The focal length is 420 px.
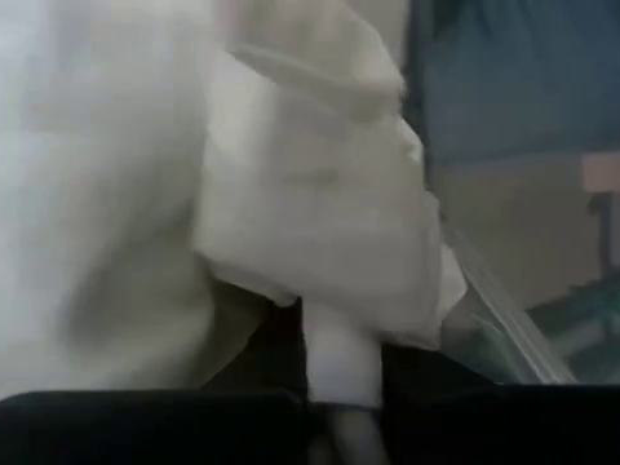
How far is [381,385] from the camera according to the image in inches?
2.60

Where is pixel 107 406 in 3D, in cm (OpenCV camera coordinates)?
(-1.7, 1.5, 3.4)

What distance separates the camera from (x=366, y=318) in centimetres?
8.5

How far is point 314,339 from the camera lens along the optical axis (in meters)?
0.076

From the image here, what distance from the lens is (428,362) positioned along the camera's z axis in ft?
0.222

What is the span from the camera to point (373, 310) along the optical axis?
3.23 inches

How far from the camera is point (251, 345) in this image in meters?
0.072

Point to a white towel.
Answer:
[301,206]

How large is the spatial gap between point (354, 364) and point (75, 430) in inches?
1.88

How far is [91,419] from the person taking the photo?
0.111 feet

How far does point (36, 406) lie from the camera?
33 mm

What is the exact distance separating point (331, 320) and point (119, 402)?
0.052 meters

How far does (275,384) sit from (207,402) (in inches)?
1.03

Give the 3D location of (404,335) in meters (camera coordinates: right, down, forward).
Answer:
(0.017, 0.019, 0.078)
